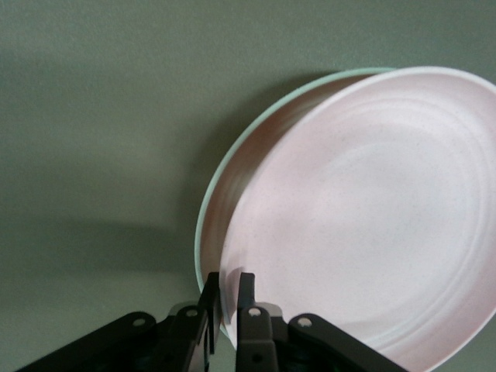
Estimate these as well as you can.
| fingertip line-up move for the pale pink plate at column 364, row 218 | 0.081 m right; 0.042 m up |
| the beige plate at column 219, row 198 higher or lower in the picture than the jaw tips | higher |
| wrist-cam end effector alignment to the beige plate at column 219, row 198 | 0.007 m left; 0.057 m up |
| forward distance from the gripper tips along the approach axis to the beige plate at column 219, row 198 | 0.012 m |
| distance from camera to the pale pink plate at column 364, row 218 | 0.185 m |
